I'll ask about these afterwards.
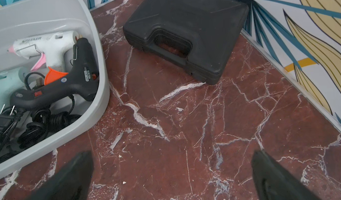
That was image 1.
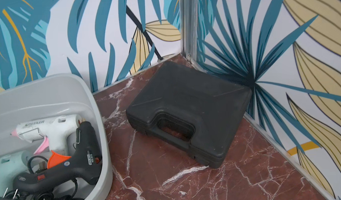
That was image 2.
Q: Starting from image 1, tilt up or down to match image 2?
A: Up
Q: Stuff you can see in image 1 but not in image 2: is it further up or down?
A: Down
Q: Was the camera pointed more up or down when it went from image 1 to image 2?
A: Up
